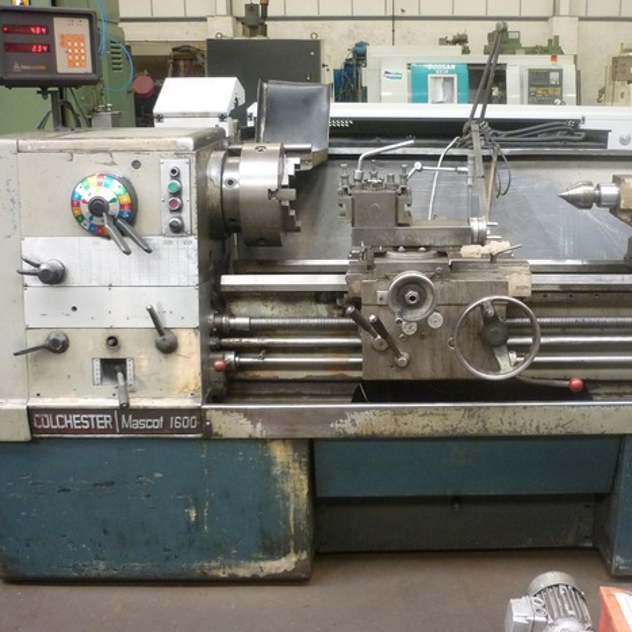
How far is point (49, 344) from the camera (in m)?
2.24
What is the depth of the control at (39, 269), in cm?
225.4
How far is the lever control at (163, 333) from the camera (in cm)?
227.0
